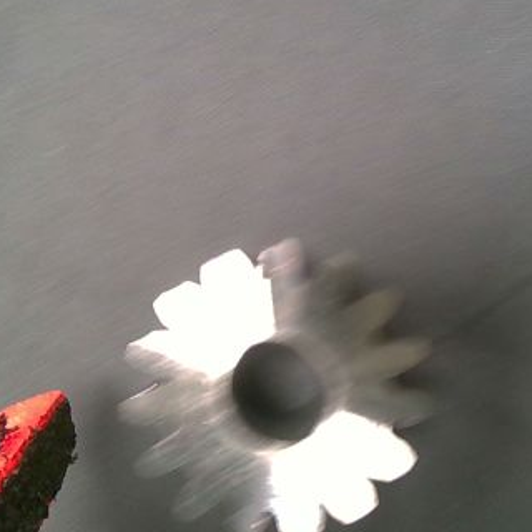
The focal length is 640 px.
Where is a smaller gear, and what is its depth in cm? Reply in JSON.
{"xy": [263, 443], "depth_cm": 9.7}
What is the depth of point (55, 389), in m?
0.113
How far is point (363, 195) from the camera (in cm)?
11.4
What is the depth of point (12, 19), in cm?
11.3
